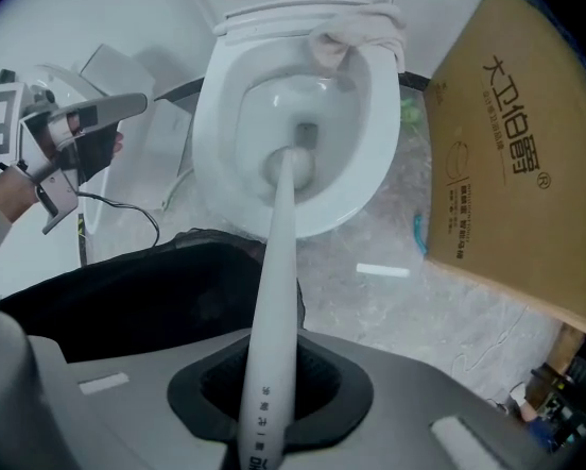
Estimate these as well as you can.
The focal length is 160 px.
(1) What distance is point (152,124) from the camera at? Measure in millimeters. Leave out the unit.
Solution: 495
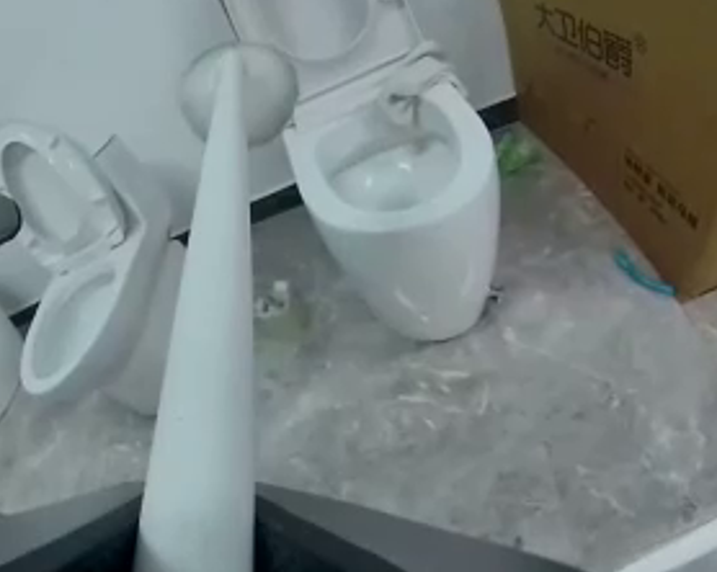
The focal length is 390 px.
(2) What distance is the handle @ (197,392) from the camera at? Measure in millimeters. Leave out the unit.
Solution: 93
